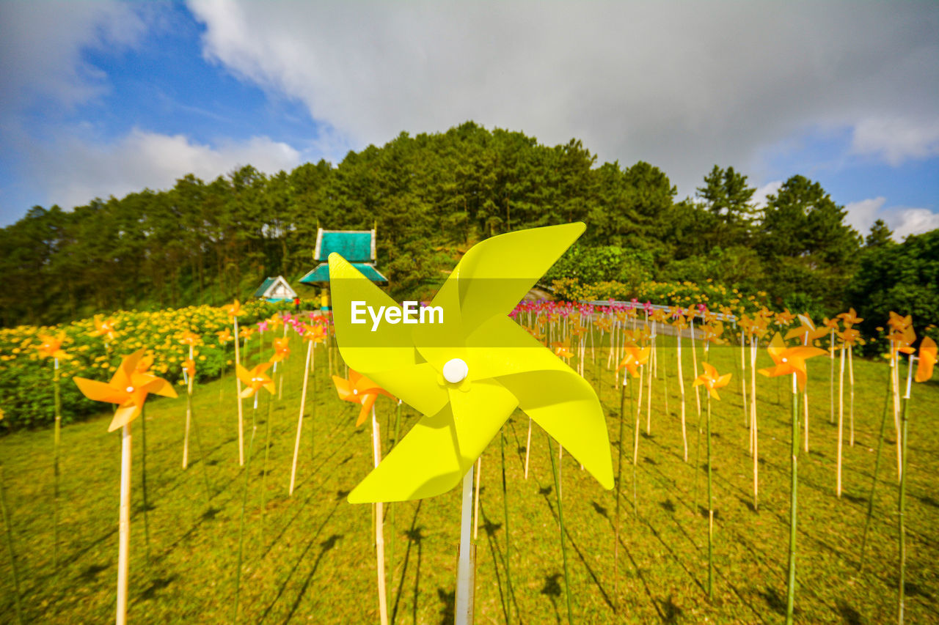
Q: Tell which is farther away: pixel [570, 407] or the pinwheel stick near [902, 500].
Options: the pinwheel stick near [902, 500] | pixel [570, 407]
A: the pinwheel stick near [902, 500]
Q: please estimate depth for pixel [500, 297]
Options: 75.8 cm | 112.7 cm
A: 75.8 cm
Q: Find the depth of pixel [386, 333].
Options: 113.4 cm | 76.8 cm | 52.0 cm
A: 76.8 cm
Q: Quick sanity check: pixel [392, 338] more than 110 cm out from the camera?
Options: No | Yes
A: No
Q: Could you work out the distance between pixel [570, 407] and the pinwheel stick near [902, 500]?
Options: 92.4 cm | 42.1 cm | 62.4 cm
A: 92.4 cm
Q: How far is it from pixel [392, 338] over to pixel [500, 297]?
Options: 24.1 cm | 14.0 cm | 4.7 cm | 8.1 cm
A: 24.1 cm
